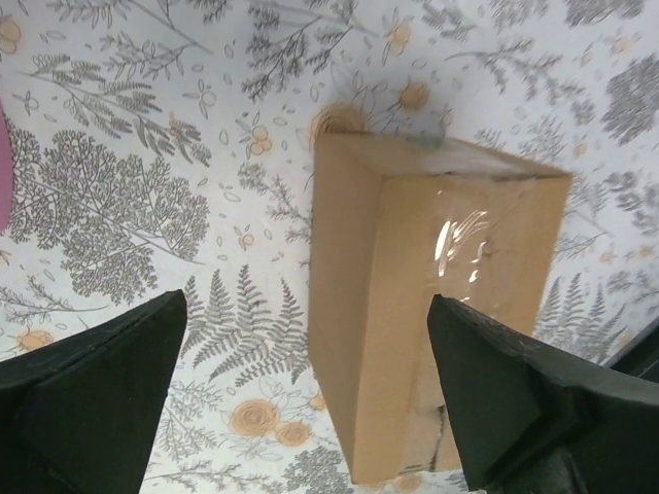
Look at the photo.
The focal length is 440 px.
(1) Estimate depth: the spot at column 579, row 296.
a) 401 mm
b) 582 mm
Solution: a
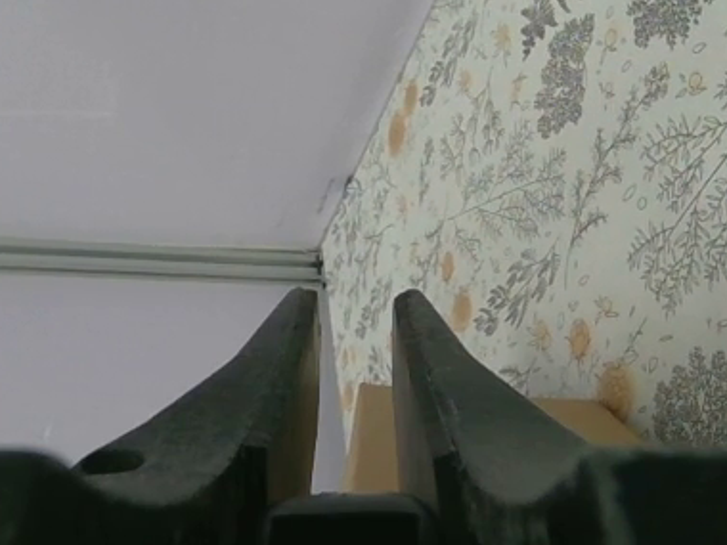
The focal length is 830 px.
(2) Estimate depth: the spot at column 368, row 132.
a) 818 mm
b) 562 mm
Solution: a
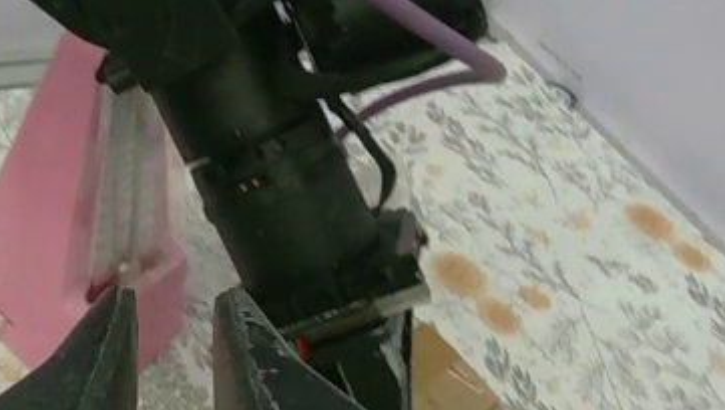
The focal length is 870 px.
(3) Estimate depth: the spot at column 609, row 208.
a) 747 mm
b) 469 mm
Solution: a
